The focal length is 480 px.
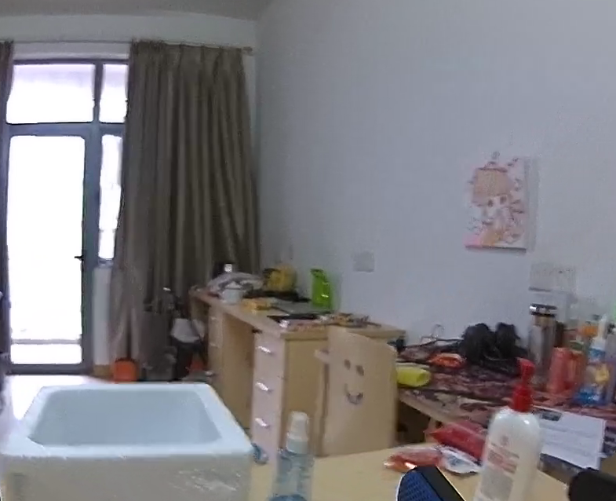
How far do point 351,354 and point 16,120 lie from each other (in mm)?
3485

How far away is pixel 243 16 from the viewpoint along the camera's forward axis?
3956 mm

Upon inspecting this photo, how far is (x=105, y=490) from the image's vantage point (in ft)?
0.87

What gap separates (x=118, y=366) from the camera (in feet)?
10.07

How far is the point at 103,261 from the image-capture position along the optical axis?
11.796 feet

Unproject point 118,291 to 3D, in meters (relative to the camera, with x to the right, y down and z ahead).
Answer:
(-1.440, 0.298, 3.477)

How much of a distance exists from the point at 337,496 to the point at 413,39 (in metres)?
1.98

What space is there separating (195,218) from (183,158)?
0.50 metres

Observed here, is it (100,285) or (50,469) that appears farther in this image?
(100,285)

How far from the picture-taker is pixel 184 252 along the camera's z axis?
369.2 centimetres

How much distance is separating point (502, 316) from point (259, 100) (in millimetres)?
2982

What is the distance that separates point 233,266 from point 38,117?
6.683 feet

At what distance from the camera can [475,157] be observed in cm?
169.3

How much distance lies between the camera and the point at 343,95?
2.64 meters

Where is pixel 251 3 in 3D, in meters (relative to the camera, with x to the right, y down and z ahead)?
(-0.364, -2.113, 3.729)

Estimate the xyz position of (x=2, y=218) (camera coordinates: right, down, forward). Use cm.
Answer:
(-228.0, -31.7, 315.2)

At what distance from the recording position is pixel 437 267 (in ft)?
6.21

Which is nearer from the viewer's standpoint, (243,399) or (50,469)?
(50,469)

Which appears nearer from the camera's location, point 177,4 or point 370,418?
point 370,418

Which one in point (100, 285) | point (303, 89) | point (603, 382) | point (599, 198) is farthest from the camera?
point (100, 285)

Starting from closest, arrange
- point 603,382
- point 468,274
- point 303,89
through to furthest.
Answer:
point 603,382, point 468,274, point 303,89

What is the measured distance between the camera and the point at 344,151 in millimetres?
2647

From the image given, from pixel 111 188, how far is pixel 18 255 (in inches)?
36.77
